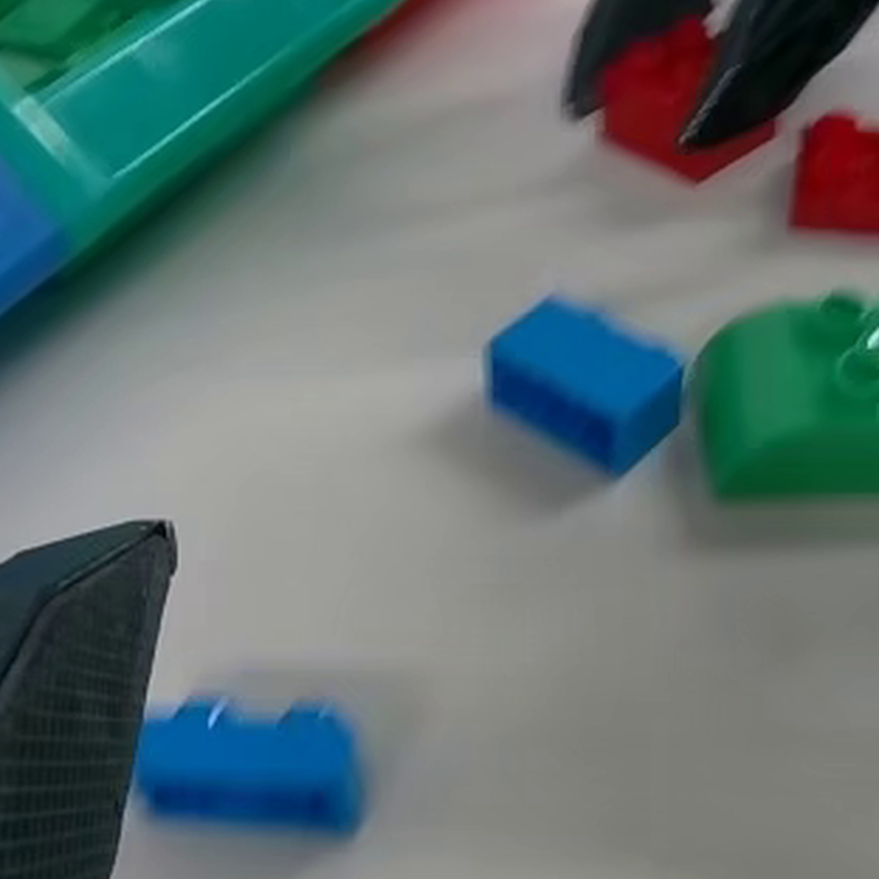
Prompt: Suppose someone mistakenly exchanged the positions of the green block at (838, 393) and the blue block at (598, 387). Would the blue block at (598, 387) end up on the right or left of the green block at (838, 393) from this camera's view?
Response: Right

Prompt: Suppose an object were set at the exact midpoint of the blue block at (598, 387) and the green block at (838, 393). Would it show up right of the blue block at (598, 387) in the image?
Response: Yes

